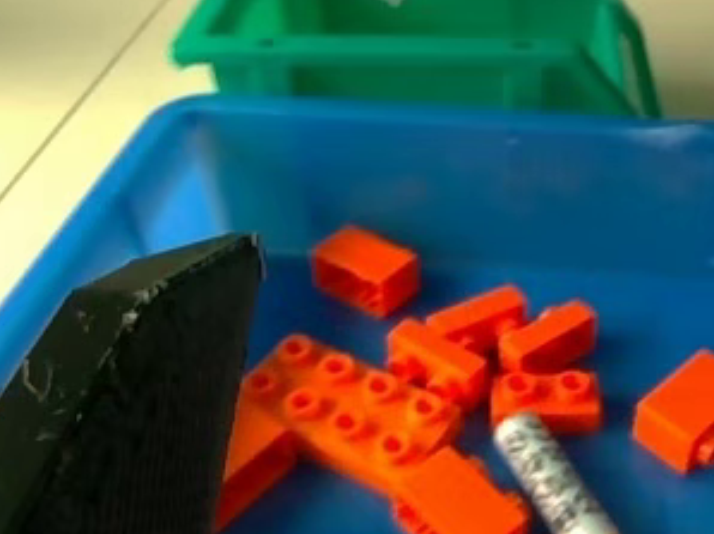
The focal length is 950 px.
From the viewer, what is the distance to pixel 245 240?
0.321ft

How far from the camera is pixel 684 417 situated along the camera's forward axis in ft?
0.820

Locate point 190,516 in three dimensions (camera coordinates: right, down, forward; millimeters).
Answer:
(-13, 20, 82)

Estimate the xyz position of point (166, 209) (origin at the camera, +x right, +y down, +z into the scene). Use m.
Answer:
(-0.058, -0.018, 0.307)

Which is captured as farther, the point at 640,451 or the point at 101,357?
the point at 640,451

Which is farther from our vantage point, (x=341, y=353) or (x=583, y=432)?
(x=341, y=353)

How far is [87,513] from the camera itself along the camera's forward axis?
2.64 inches

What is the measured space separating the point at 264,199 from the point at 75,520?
10.55 inches

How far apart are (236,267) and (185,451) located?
0.020m

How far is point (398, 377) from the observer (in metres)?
0.282

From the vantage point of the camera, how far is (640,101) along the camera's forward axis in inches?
13.06

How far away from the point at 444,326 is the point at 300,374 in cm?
4.4

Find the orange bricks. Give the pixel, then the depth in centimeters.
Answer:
[367, 417], 26.7 centimeters

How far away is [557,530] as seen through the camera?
235 mm

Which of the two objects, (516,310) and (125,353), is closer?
(125,353)

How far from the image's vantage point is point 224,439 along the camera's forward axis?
90 millimetres

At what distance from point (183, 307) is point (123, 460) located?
15mm

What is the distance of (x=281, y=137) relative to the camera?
316mm
